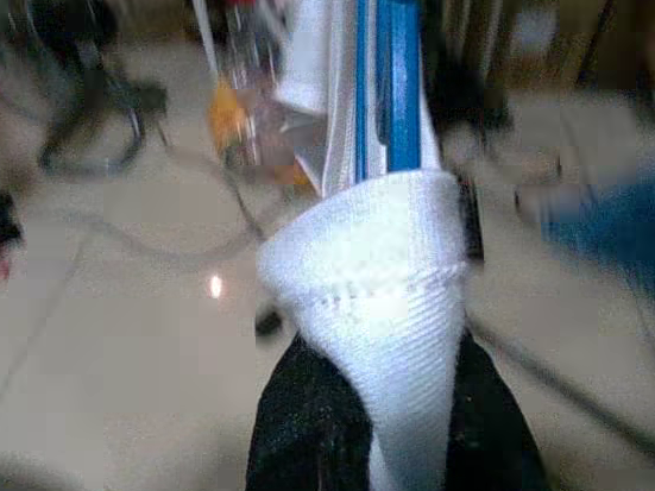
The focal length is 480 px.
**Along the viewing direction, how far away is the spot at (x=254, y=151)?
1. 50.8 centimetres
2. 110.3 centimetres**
2

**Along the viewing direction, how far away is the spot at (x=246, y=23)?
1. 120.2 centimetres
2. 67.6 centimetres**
1

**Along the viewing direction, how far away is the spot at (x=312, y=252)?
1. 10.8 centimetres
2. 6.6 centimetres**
2

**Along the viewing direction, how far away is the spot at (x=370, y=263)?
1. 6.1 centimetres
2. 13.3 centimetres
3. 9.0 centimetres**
1

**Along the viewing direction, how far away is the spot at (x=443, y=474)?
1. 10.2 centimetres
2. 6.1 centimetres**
2

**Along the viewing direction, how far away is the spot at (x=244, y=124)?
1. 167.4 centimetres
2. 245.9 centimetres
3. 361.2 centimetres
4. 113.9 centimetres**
4

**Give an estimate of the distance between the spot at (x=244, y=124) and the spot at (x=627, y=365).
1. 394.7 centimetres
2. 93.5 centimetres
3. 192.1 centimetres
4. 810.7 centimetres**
2

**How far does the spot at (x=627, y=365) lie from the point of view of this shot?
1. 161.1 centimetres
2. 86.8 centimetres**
2

